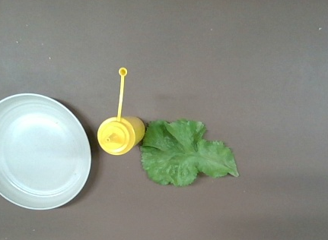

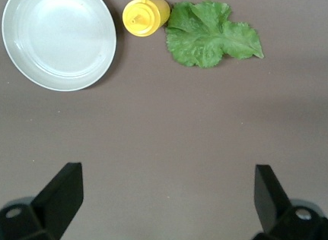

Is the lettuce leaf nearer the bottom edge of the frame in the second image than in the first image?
no
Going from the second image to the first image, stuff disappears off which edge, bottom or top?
bottom
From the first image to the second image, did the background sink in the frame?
no
